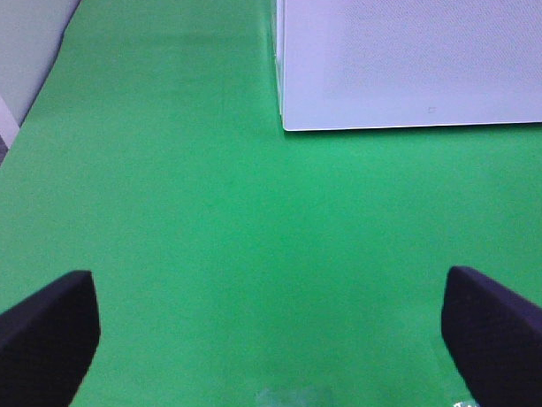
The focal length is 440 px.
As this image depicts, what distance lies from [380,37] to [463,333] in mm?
389

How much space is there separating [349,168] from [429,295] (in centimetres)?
16.8

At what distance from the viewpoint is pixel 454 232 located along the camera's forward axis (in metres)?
0.431

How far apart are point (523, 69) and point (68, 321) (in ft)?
1.705

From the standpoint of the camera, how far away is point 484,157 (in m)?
0.498

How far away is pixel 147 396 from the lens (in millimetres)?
341

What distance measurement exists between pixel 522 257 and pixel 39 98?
61.8 centimetres

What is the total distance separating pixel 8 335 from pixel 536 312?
10.6cm

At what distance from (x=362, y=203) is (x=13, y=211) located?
1.212 feet

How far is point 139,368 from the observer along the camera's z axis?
13.96 inches

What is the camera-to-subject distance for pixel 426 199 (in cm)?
46.0

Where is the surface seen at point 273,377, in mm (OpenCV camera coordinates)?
(2, 135, 346)

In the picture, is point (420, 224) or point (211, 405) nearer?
point (211, 405)

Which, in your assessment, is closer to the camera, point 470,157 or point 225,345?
point 225,345

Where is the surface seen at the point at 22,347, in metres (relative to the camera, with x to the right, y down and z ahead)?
(-0.049, 0.028, 0.088)

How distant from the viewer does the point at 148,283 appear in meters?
0.405

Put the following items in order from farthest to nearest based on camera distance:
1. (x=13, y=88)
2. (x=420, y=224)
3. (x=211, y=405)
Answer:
(x=13, y=88), (x=420, y=224), (x=211, y=405)

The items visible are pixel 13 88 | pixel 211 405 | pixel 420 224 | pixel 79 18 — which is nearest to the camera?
pixel 211 405

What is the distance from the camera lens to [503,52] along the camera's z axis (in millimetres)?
457

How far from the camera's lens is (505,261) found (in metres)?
0.408

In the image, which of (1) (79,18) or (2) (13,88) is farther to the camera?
(1) (79,18)

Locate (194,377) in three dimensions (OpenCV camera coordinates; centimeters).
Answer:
(-6.0, 13.5, 34.8)

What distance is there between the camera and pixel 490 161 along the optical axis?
1.622ft
